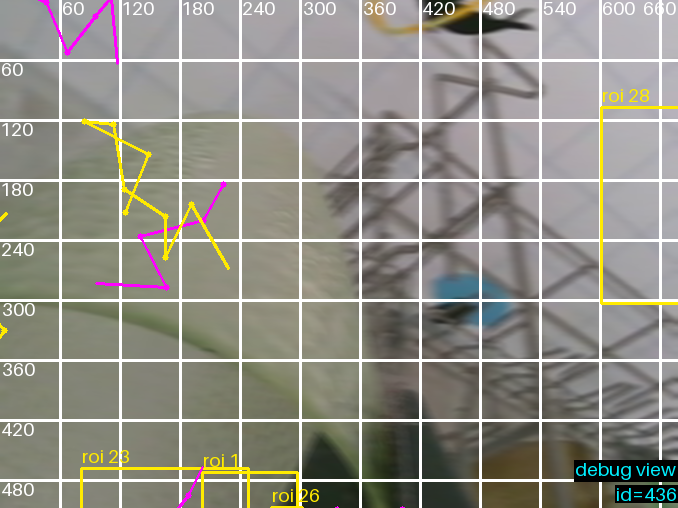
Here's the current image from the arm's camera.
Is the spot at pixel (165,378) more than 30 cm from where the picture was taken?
no
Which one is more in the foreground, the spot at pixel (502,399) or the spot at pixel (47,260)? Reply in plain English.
Of the spot at pixel (502,399) and the spot at pixel (47,260), the one in front from the camera's view is the spot at pixel (47,260).
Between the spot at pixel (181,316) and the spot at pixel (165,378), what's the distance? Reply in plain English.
Between the spot at pixel (181,316) and the spot at pixel (165,378), the distance is 7.5 cm.
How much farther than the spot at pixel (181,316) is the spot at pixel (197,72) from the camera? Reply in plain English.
The front-to-back separation from the spot at pixel (181,316) back to the spot at pixel (197,72) is 42.3 cm.
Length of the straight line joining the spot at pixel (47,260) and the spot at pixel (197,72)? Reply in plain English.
The estimated distance from the spot at pixel (197,72) to the spot at pixel (47,260) is 44.8 cm.
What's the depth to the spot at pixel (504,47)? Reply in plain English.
The spot at pixel (504,47) sits 44.9 cm from the camera.
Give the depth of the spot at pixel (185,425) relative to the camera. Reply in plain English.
In camera coordinates, the spot at pixel (185,425) has a depth of 13.0 cm.
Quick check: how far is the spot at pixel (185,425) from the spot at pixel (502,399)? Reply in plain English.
As the crow flies, the spot at pixel (185,425) to the spot at pixel (502,399) is 52.5 cm.
